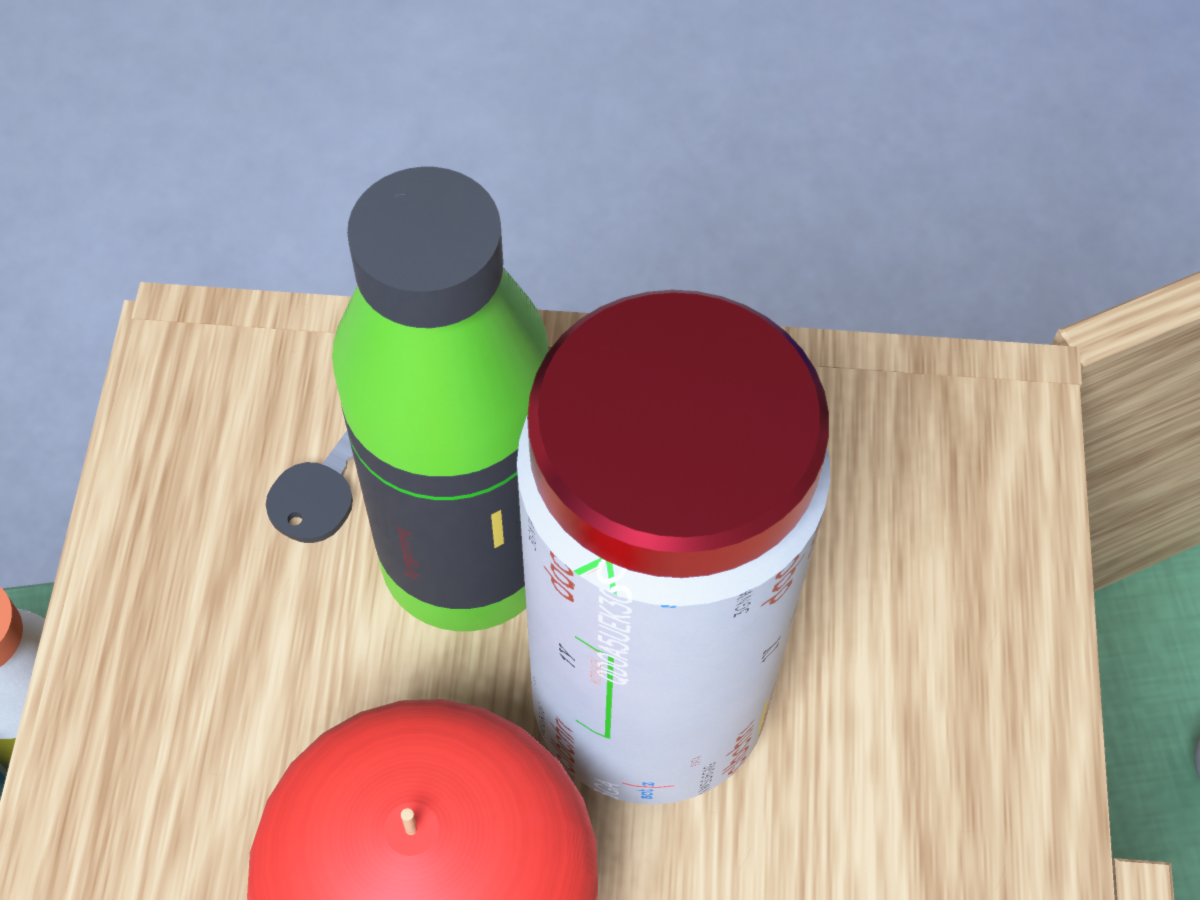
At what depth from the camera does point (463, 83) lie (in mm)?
1793

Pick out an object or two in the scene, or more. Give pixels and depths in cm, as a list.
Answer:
- bottle [438, 394]: 35.7 cm
- key [313, 496]: 47.2 cm

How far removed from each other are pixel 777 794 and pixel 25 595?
1.300ft

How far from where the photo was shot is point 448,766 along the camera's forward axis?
14.43 inches

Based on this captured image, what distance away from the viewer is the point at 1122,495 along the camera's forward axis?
2.038 ft

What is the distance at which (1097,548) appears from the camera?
0.67 metres

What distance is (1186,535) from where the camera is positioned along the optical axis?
707mm

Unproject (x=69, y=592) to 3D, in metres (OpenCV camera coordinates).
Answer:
(-0.141, 0.038, 0.461)

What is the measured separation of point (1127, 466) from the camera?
0.59m

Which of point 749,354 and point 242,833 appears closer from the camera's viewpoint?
point 749,354

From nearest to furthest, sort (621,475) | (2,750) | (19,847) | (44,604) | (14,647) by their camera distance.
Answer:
(621,475) < (19,847) < (14,647) < (2,750) < (44,604)

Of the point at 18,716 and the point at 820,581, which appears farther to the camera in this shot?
the point at 18,716

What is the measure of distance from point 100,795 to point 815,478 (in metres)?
0.22

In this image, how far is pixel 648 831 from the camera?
43.2 centimetres

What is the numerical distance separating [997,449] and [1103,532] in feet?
0.61

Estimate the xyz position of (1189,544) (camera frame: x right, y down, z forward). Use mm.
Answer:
(246, 39, 721)

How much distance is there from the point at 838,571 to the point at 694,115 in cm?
136.3

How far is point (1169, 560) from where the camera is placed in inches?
28.63
